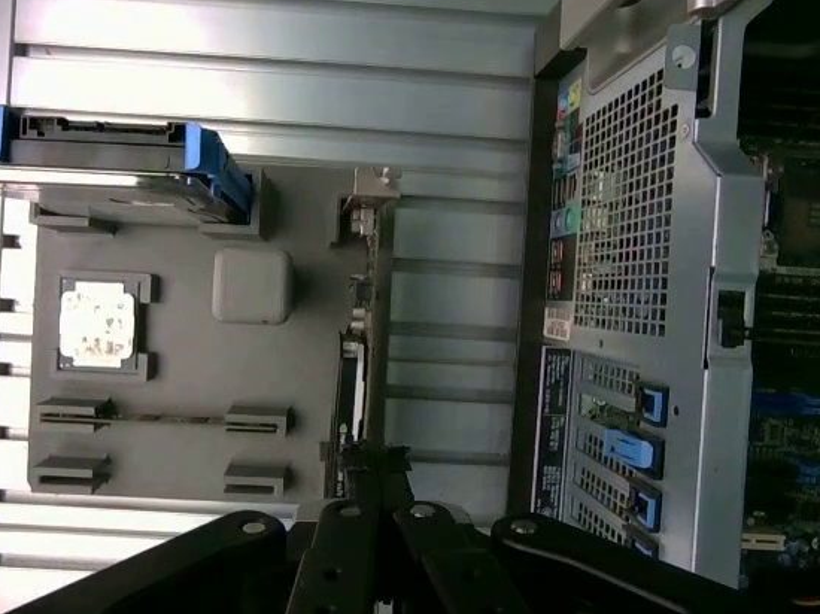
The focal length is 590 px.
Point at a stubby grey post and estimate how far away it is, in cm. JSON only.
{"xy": [254, 286], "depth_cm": 22.1}
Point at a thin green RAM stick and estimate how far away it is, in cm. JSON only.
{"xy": [164, 418], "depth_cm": 35.0}
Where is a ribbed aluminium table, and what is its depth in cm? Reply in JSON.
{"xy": [270, 17], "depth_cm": 36.5}
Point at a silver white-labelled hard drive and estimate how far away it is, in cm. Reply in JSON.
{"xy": [91, 154], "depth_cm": 21.2}
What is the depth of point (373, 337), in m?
0.29
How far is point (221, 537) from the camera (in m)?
0.10
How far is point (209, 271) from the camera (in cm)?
36.1
